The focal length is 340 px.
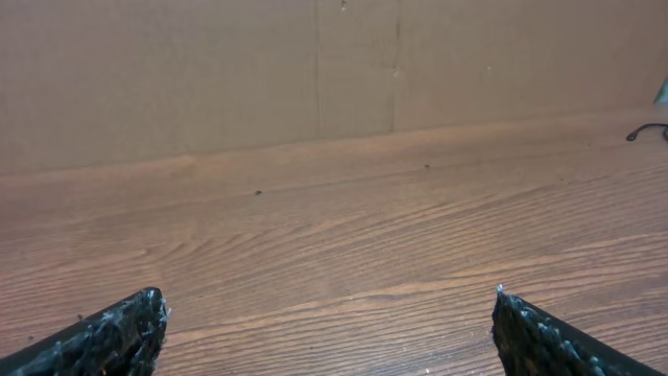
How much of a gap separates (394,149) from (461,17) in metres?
0.267

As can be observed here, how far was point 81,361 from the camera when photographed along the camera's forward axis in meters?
0.064

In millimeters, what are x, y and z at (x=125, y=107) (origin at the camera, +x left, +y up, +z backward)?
(331, 129, -532)

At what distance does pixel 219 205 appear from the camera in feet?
1.479

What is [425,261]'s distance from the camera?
0.352 meters

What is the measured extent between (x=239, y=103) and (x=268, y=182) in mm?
165

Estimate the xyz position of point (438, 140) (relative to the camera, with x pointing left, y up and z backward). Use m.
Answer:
(-0.191, 0.089, -0.625)

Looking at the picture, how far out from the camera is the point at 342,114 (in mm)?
627

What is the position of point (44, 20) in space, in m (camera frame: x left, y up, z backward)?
(0.396, 0.229, -0.459)

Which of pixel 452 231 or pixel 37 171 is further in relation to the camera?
pixel 37 171

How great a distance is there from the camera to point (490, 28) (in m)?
0.621

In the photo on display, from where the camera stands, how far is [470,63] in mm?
643

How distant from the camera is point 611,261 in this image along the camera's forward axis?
34.6 cm

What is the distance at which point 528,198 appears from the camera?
1.482ft

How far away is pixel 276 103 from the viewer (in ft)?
1.933

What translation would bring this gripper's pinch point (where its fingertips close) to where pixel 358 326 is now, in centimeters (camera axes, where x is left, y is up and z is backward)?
(-2.1, -8.2, -19.0)

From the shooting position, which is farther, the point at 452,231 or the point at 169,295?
the point at 452,231

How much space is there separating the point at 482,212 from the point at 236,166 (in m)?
0.373

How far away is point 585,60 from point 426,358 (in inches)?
29.42

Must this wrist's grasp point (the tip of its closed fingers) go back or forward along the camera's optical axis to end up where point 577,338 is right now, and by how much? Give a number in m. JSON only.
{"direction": "back", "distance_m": 0.028}

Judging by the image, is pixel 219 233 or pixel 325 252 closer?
pixel 325 252

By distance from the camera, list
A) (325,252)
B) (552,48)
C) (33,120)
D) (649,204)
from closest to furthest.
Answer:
(325,252)
(649,204)
(33,120)
(552,48)

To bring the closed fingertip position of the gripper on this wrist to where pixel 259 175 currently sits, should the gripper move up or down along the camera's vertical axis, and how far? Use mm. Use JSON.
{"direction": "up", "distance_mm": 53}

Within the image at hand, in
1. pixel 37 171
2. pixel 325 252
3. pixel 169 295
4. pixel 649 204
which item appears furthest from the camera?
pixel 37 171

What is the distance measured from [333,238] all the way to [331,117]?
0.303 m

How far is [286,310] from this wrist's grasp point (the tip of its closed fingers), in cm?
22.3

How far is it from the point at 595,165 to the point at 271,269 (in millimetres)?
526
